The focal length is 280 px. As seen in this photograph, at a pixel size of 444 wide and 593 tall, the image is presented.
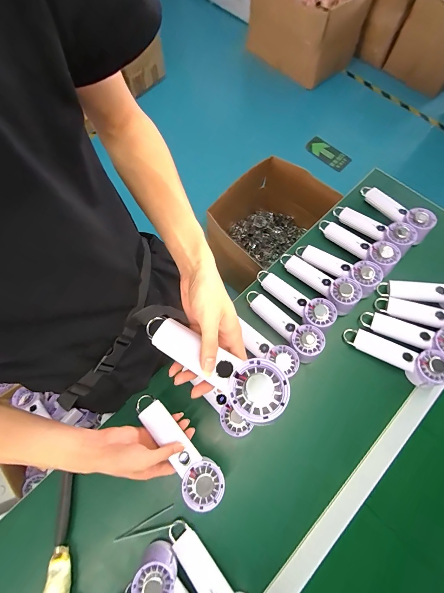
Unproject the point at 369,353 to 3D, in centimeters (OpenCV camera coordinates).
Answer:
(31.4, 12.1, 59.7)

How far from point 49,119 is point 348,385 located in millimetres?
703

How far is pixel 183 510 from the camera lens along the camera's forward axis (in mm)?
515

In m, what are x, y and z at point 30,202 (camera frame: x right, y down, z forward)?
(-0.139, -0.069, 0.204)

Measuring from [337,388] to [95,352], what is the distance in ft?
1.796

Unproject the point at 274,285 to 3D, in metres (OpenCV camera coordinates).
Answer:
(0.123, -0.026, 0.651)

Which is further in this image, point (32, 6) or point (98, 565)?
point (98, 565)

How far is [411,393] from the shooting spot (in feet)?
1.920

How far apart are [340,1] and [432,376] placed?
2486 mm

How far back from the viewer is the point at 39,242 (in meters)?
0.223

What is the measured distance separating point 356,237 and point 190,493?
638 millimetres

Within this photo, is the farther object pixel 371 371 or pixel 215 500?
pixel 371 371

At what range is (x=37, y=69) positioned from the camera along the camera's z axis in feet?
0.613

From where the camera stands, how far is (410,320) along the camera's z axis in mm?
611

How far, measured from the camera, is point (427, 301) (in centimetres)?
62.9

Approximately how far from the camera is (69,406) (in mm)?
409

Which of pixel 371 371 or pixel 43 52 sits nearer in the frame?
pixel 43 52

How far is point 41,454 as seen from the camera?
1.205ft

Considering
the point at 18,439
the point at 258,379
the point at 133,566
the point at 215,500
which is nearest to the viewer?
the point at 258,379

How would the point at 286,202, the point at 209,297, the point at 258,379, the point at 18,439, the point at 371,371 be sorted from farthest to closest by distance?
the point at 286,202, the point at 371,371, the point at 18,439, the point at 209,297, the point at 258,379

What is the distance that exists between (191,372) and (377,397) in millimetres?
497

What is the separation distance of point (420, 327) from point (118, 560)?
2.393 ft

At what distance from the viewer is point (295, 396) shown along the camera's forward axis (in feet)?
2.210
